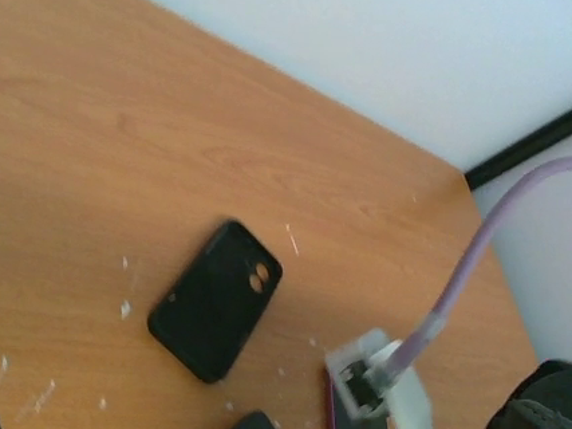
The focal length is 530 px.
Judging from the image, how far is the spot at [418, 156] from the spot at [35, 359]? In centimeters, please.

71.3 cm.

For this photo, is the spot at [160, 355] or the spot at [189, 47] closer to the camera?

The spot at [160, 355].

Which is the far one, the spot at [215, 113] or the spot at [418, 156]?

The spot at [418, 156].

distance camera the spot at [272, 146]
In centimeters, please.

60.9 cm.

Which of the spot at [119, 60] and the spot at [35, 359] is at the front, depth-wise?

The spot at [35, 359].

Please determine how far apart the spot at [215, 113] and the spot at [272, 146] are. In centimeters, please.

8.1 cm.

